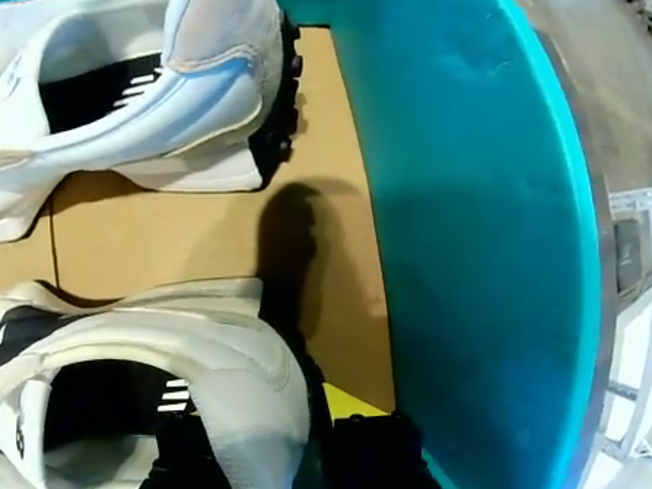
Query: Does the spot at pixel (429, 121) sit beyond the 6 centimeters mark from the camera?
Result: Yes
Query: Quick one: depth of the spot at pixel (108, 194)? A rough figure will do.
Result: Approximately 15 centimeters
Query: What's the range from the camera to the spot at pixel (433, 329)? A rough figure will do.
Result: Approximately 13 centimeters
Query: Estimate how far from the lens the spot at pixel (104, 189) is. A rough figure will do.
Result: Approximately 15 centimeters
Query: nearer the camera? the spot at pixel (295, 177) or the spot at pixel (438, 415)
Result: The spot at pixel (438, 415)
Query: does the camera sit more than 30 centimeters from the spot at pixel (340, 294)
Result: No
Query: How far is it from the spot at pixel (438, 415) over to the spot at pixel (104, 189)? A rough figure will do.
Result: Approximately 23 centimeters
